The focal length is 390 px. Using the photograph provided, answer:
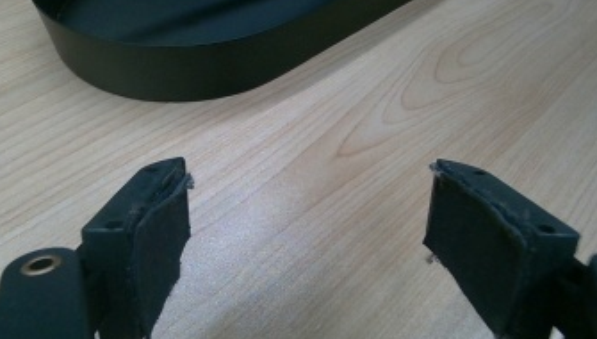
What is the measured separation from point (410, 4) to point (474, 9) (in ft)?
0.132

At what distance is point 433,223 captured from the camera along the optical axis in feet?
0.323

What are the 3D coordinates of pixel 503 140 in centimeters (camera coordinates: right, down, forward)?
(9.2, -1.3, 18.0)

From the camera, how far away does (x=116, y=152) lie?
0.515 ft

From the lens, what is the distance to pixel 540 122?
0.621ft

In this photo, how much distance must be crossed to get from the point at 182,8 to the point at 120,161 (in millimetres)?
115

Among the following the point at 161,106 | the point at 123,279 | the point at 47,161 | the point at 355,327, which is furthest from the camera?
the point at 161,106

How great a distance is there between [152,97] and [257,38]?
0.182 ft

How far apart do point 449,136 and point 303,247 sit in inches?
3.47

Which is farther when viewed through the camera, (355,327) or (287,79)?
(287,79)

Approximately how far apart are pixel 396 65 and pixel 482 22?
76mm

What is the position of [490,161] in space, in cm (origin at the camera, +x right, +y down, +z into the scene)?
(8.2, -0.4, 17.1)

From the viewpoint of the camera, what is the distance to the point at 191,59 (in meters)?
0.161

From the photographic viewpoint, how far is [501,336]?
0.076m

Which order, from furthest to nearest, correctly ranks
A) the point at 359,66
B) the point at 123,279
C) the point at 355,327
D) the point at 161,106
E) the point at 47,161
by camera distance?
the point at 359,66 → the point at 161,106 → the point at 47,161 → the point at 355,327 → the point at 123,279

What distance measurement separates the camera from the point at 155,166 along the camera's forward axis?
0.303 ft

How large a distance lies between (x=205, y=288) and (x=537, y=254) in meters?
0.095

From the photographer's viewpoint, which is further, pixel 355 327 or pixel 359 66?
pixel 359 66

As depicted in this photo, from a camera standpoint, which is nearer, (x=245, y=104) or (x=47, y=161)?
(x=47, y=161)

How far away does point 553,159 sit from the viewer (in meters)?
0.175

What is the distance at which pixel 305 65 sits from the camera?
0.202m

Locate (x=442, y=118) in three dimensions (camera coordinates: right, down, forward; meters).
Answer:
(0.067, -0.024, 0.185)

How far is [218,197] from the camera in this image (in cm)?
14.8
